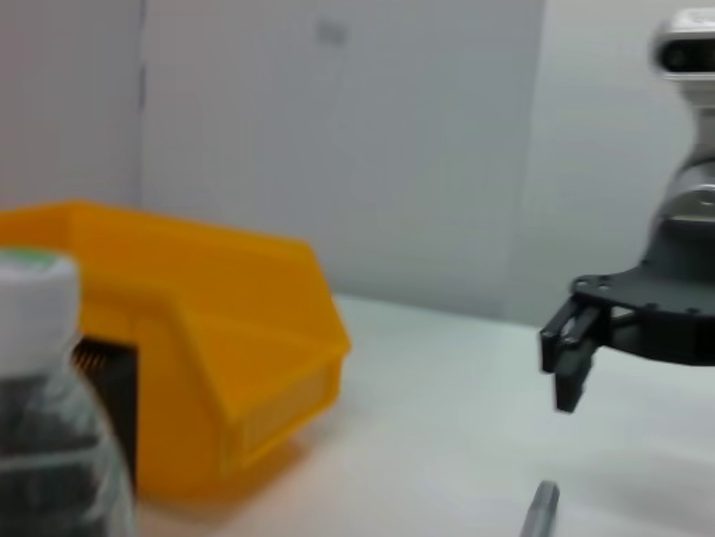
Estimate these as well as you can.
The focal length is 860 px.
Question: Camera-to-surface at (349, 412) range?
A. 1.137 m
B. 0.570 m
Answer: B

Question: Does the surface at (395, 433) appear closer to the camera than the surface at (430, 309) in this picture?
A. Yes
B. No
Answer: A

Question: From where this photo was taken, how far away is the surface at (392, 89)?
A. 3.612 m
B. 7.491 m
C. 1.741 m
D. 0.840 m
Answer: D

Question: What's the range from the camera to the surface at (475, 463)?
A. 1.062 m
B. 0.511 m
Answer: B

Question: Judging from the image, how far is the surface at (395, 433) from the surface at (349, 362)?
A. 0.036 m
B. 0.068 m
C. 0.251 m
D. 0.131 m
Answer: D

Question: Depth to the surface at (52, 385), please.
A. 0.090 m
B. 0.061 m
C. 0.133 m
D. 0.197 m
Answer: D

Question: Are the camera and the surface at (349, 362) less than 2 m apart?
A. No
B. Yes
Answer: B

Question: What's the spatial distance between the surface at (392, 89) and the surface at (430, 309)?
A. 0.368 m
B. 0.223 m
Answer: B

